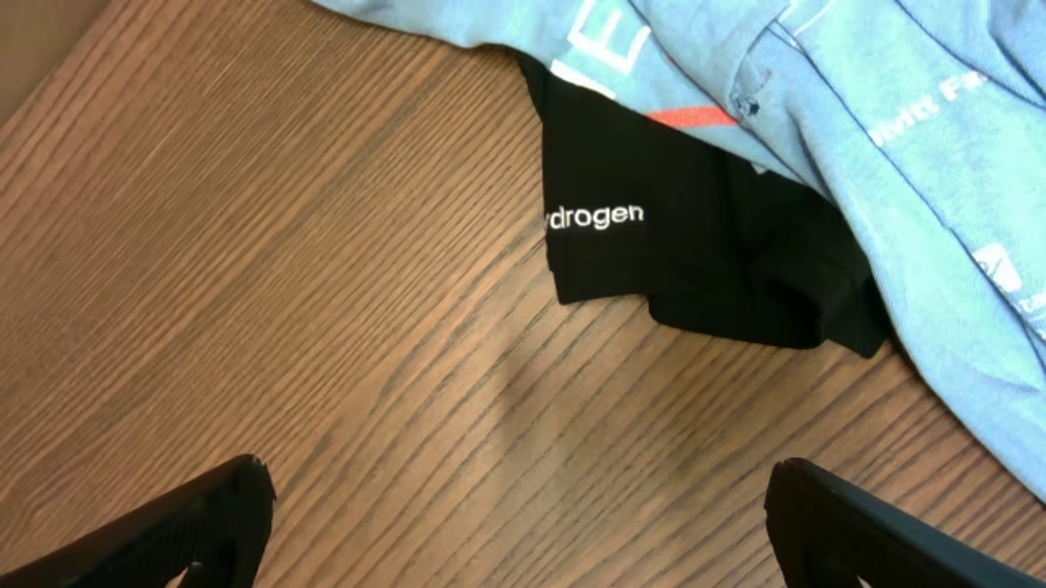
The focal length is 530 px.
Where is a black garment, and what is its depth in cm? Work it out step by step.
Pixel: (683, 229)
Opposite edges: (545, 179), (883, 338)
Apparent size = √((883 − 545)² + (338 − 179)²) = 374 px
Real size ≈ 14.7 cm
Depth = focal length × real size ÷ apparent size = 530 × 14.7 ÷ 374 = 20.8 cm
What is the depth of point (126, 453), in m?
0.27
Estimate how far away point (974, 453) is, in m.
0.20
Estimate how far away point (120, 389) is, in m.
0.27
